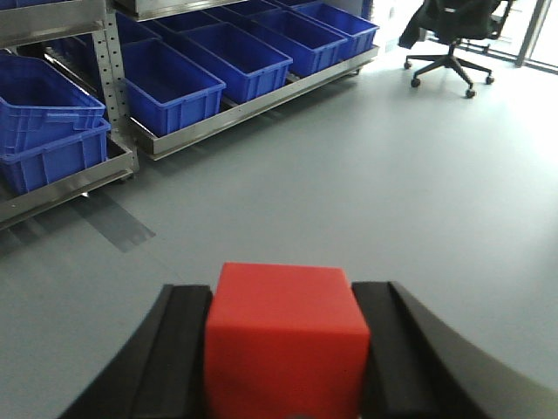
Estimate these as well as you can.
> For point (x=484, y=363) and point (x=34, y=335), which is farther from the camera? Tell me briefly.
Point (x=34, y=335).
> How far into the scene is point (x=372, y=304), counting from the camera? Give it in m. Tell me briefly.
Looks like 0.10 m.
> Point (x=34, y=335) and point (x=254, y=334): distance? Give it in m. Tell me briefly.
1.39 m or so.
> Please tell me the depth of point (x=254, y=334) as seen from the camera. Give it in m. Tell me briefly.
0.09 m from the camera.
